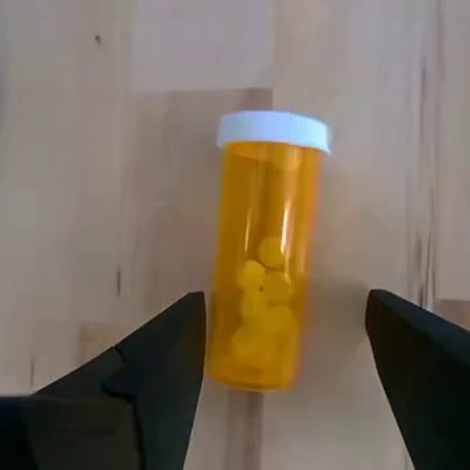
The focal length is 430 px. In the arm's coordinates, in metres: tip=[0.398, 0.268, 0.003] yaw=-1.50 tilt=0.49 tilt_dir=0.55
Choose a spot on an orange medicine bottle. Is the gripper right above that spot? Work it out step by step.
Orange medicine bottle: pixel (264, 248)
Where the gripper would land: (295, 307)
Error right in the image ≈ -0.006 m
Error up in the image ≈ 0.014 m
Image right, in the arm's axes = (cos(yaw), sin(yaw)) = (cos(-1.50), sin(-1.50)) = (0.071, -0.997)
Image up, in the arm's axes = (-sin(yaw), cos(yaw)) = (0.997, 0.071)
Move = error right · image right + error up · image up = -0.006 · (0.071, -0.997) + 0.014 · (0.997, 0.071) = (0.014, 0.007) m
New position = tip + move = (0.398, 0.268) + (0.014, 0.007) = (0.412, 0.275) m
Length of the move = √(0.014² + 0.007²) = 0.016 m
Lined up (within 0.02 m)? 0.016 < 0.02, so yes
